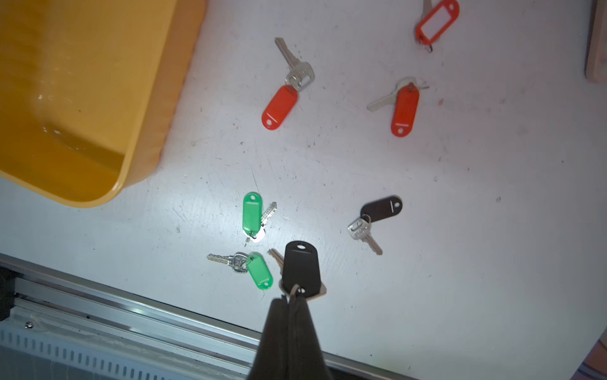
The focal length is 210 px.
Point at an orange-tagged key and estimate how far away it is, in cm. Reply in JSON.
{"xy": [281, 104], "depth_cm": 22.9}
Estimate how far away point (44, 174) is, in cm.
20.9
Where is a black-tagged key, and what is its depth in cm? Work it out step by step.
Pixel: (386, 207)
Edge pixels: (360, 216), (402, 202)
Size in the image = sqrt((402 - 360)**2 + (216 - 202)**2) = 44 px
Real size ~ 5.2 cm
Distance from the camera = focal length * real size / size in the image = 210 * 5.2 / 44 = 24.8 cm
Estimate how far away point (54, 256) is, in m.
0.276
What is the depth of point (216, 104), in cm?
23.5
